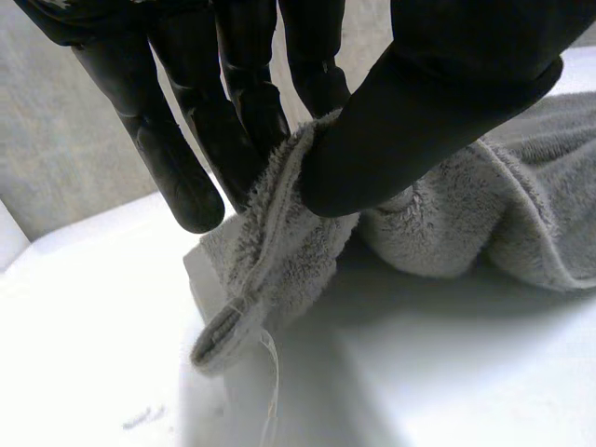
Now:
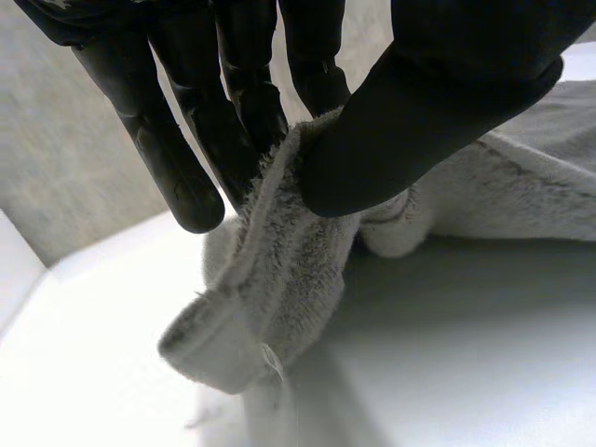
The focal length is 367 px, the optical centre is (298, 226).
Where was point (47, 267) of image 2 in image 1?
[30, 241]
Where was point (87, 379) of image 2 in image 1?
[40, 362]
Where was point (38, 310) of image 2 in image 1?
[12, 284]
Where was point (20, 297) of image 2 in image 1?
out of view
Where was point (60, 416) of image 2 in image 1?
[2, 401]
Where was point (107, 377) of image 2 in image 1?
[60, 362]
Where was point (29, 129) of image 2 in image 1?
[18, 96]
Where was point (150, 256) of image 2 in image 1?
[132, 237]
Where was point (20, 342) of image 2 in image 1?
out of view
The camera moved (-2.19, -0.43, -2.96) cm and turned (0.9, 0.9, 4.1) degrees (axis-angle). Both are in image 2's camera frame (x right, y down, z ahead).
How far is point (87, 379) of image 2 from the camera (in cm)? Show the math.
Same point in image 1: (40, 362)
Lens distortion: small
Corrected for the turn = (40, 362) rotated by (-0.9, -0.9, -4.1) degrees = (40, 389)
Disparity in x = 40 − 87 = -47 px
Pixels from centre = 40 − 298 = -258 px
Depth = (focal length × move right − pixels from centre × move ahead) / disparity = (367 × (-2.19) − (-258) × (-2.96)) / (-47) = (-803.73 − 763.68) / (-47) = -1567.41 / (-47) = 33.3 cm
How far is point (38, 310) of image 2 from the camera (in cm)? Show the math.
Same point in image 1: (12, 284)
Lens distortion: small
Corrected for the turn = (12, 284) rotated by (-0.9, -0.9, -4.1) degrees = (7, 312)
Disparity in x = 7 − 38 = -31 px
Pixels from centre = 7 − 298 = -291 px
Depth = (focal length × move right − pixels from centre × move ahead) / disparity = (367 × (-2.19) − (-291) × (-2.96)) / (-31) = (-803.73 − 861.36) / (-31) = -1665.09 / (-31) = 53.7 cm
